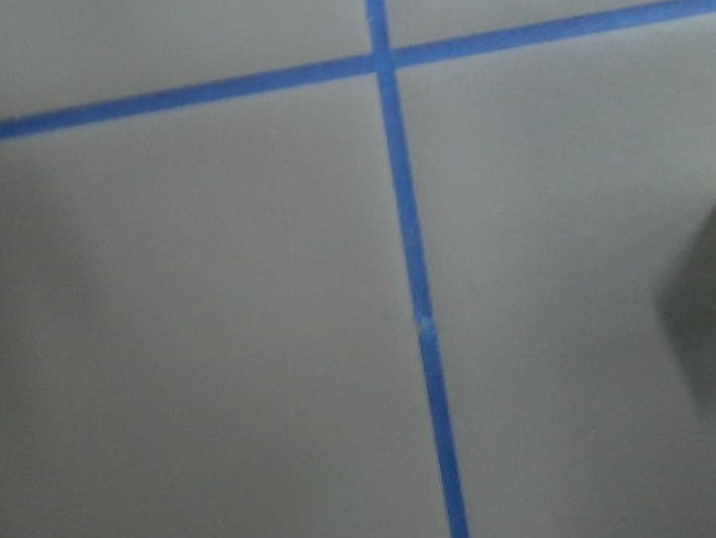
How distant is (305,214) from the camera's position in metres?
0.360

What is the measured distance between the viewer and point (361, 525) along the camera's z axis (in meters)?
0.364

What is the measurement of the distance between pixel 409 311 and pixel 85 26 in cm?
21.8

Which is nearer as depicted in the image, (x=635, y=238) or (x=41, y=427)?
(x=635, y=238)

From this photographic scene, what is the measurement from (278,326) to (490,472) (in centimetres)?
13.4

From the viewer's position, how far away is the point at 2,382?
0.373 meters

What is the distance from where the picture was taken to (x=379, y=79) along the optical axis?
35.4 centimetres

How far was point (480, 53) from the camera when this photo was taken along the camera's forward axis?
35.1 centimetres

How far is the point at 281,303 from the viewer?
0.362m

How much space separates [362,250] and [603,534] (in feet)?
0.636

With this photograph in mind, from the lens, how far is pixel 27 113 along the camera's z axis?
36.7 centimetres

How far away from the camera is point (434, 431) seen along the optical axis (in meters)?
0.360

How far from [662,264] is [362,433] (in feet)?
0.576

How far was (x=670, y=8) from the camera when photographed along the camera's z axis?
1.129ft

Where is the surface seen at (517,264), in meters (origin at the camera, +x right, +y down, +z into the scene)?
(0.081, -0.002, 0.354)

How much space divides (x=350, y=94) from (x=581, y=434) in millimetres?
210

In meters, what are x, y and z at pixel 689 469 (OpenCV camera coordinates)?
(0.171, 0.103, 0.352)

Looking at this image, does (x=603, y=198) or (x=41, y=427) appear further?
(x=41, y=427)

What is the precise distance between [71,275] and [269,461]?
0.461 feet

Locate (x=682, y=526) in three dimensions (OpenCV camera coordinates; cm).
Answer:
(16.8, 13.4, 35.3)
